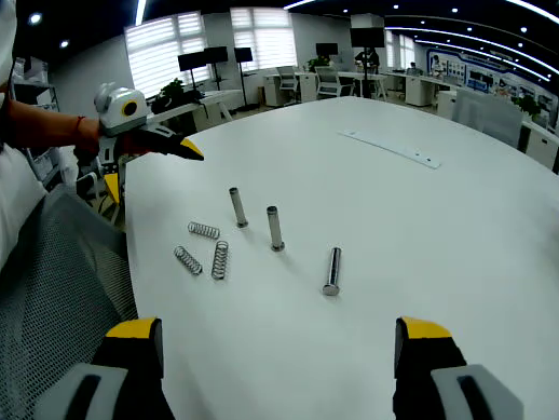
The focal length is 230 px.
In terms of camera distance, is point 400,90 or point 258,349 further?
point 400,90

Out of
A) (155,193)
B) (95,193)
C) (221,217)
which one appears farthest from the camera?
(95,193)

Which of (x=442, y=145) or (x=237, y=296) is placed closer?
(x=237, y=296)

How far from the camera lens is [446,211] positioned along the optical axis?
294 millimetres

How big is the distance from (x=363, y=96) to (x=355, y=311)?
13.078ft

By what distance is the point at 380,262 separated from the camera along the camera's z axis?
0.241 meters

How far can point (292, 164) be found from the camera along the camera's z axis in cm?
47.0

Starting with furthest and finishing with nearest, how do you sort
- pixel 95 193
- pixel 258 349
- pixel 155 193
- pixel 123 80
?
pixel 123 80 → pixel 95 193 → pixel 155 193 → pixel 258 349

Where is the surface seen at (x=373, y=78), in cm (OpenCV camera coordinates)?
(162.9, -229.1, 322.3)

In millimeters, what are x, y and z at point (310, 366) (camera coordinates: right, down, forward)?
(26, 133, 159)

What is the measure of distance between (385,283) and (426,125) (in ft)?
2.419

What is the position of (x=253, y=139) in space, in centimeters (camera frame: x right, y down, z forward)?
(-7.7, -20.4, 63.8)

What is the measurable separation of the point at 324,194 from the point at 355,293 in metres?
0.187

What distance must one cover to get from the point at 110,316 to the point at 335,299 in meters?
0.281

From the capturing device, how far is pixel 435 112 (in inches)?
148.06

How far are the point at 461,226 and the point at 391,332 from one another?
0.213 metres

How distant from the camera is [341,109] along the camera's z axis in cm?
87.4

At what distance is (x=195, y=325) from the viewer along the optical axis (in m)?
0.201

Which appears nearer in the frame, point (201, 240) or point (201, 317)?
point (201, 317)

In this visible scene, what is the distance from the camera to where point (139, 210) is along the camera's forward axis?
1.317 feet

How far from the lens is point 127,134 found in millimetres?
301

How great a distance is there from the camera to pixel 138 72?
312.4 cm

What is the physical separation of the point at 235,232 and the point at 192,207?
119mm
